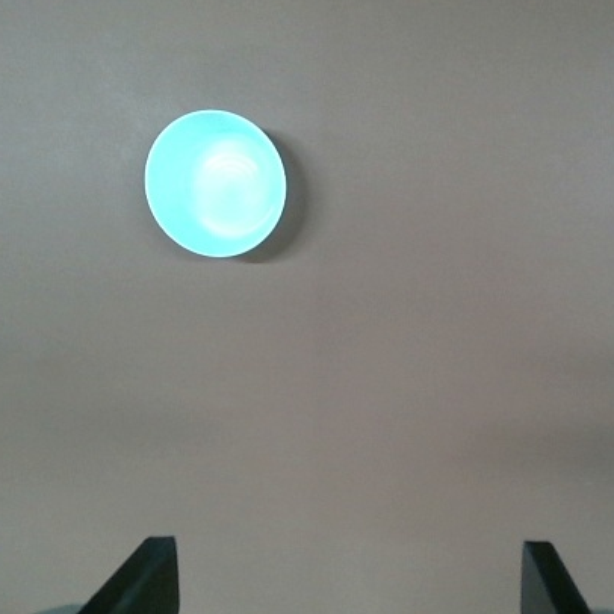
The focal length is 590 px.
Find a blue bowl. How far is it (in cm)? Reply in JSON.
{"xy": [217, 182], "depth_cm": 51.9}
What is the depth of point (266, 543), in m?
0.601
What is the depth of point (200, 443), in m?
0.580
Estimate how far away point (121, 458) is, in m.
0.587
